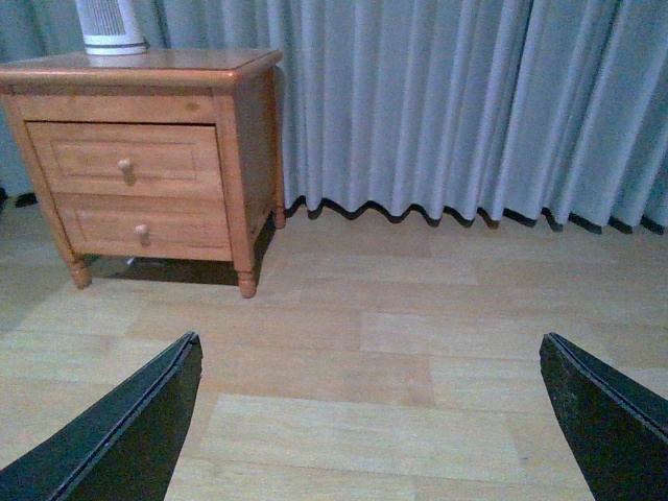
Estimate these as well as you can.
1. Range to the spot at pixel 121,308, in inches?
Around 37.3in.
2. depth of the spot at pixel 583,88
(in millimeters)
Depth: 1051mm.
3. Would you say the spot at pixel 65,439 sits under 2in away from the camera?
No
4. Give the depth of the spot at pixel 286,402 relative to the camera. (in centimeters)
Roughly 73.6cm from the viewpoint.
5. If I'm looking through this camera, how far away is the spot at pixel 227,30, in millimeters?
The spot at pixel 227,30 sits about 1001mm away.
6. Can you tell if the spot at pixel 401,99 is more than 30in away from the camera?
Yes
